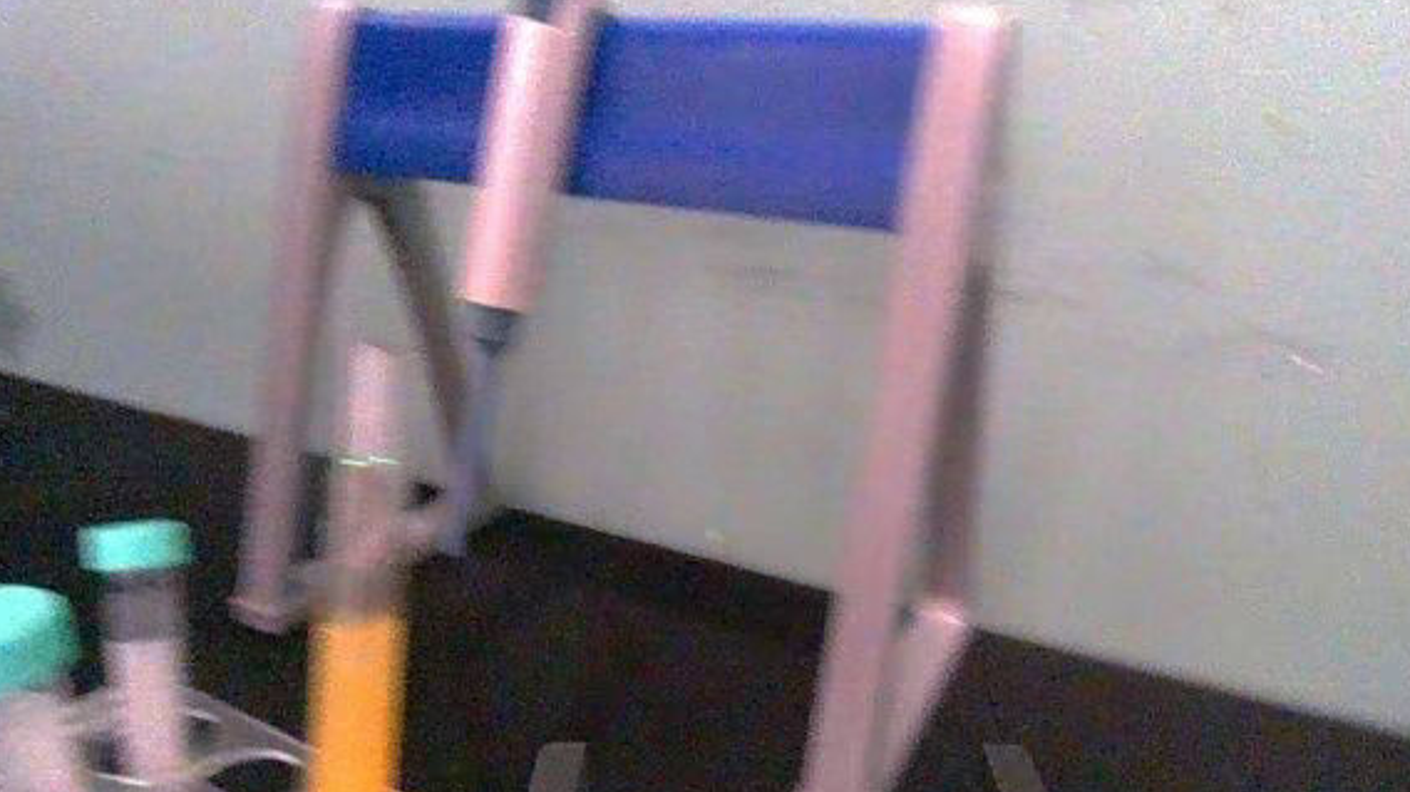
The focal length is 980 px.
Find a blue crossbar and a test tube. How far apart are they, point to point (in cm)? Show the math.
Blue crossbar: at (758, 117), depth: about 33.5 cm
Test tube: at (140, 557), depth: about 25.3 cm
Gap in the image plane: about 21.7 cm
Depth gap = 33.5 - 25.3 = 8.2 cm
Distance = sqrt(gap in the image plane^2 + depth gap^2) = sqrt(21.7^2 + 8.2^2) = 23.2 cm
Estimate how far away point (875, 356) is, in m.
0.47
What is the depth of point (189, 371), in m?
0.68
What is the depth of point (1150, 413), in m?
0.42
